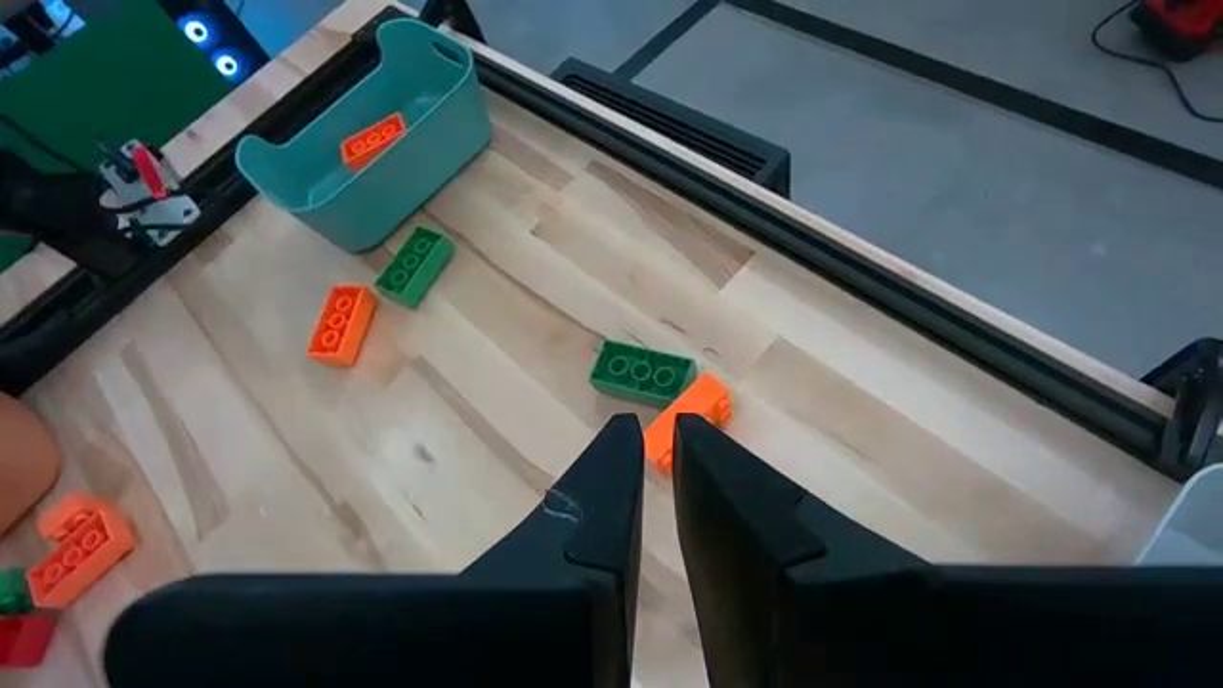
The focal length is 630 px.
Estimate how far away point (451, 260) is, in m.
0.523
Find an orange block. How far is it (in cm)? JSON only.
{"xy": [715, 394], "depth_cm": 37.9}
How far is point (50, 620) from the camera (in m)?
0.447
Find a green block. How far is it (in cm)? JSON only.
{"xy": [643, 375], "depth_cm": 41.2}
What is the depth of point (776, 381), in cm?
40.6
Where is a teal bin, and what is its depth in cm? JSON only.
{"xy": [354, 203], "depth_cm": 49.5}
